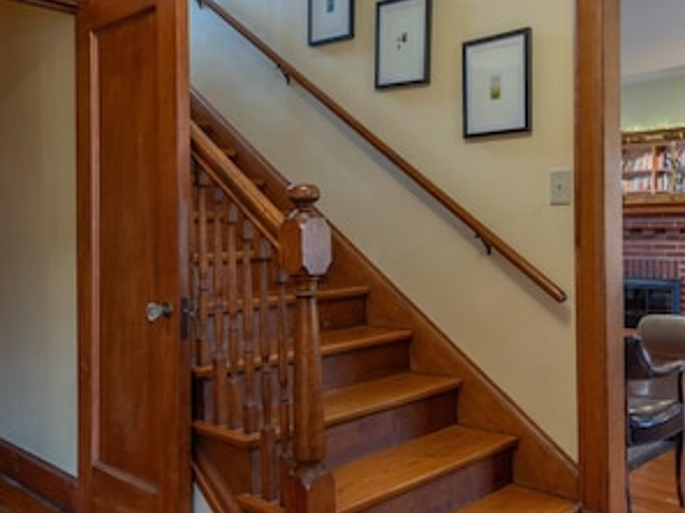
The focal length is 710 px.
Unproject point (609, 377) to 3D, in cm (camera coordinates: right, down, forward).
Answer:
(94, 42, 246)

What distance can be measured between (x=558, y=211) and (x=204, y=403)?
1409 mm

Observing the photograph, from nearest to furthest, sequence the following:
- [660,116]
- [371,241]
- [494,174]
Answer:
[494,174], [371,241], [660,116]

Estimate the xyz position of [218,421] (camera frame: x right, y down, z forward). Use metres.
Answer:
(-0.39, 0.52, 2.32)

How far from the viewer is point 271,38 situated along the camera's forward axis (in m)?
3.84

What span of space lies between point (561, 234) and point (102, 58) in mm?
1792

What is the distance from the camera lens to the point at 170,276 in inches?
90.3

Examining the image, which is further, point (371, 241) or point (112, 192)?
point (371, 241)

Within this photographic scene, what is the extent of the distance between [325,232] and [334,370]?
1.03 metres

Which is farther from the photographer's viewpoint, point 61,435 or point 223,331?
point 61,435

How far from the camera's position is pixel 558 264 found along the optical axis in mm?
2557

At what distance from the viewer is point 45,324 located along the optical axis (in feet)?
10.5

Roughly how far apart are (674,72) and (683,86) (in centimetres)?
16

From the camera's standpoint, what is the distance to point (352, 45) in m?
3.37

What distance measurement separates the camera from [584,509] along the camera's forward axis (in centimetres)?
250

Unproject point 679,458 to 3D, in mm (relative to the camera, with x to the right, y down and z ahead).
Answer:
(1434, 858, 2972)

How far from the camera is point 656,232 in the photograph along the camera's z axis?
625 cm

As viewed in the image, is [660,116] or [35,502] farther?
[660,116]

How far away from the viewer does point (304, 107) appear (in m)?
3.65

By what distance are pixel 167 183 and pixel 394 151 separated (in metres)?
1.23

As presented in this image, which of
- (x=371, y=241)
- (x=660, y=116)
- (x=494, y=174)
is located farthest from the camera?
(x=660, y=116)

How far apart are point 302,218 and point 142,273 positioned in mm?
771

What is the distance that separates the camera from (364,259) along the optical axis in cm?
335
